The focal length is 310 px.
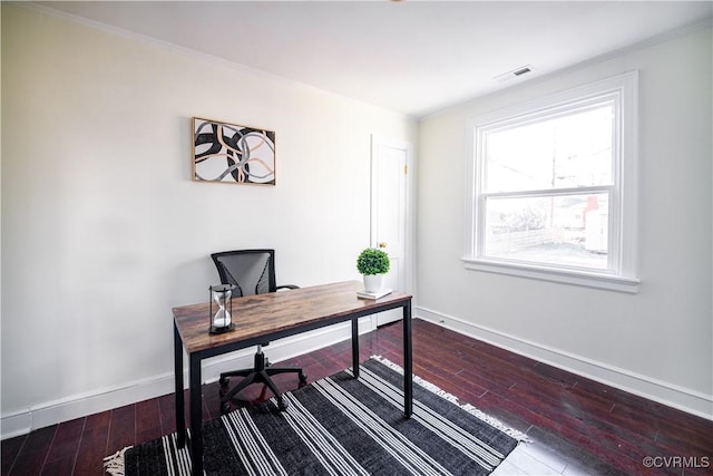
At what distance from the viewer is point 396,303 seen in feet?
6.24

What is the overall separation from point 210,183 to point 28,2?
1.37m

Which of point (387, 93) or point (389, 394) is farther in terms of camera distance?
point (387, 93)

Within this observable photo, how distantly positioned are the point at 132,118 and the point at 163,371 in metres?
1.81

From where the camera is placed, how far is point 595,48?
7.46ft

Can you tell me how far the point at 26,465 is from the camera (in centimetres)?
158

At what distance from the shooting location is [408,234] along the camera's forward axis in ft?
12.6

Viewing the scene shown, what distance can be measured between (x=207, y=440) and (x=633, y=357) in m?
2.98

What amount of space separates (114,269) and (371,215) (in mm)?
2318

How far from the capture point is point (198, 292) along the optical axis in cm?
238

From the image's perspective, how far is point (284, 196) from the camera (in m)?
2.79

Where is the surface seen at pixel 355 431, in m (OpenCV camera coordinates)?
(0.00, 1.17, 1.84)

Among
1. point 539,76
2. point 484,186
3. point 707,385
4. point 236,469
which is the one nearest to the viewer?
point 236,469

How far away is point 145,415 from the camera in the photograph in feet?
6.61

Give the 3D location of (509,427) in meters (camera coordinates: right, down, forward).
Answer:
(0.94, 1.16, 1.87)

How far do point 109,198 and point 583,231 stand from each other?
3604 mm

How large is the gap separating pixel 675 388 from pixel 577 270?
0.95m

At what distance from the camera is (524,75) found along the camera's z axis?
2688 millimetres

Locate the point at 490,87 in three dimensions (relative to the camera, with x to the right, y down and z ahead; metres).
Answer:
(1.30, -1.45, 2.96)

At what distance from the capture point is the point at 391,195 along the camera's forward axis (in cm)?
367

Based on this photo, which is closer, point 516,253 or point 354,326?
point 354,326

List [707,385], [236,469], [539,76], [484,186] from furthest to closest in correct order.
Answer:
[484,186] → [539,76] → [707,385] → [236,469]

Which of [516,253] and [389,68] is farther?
[516,253]
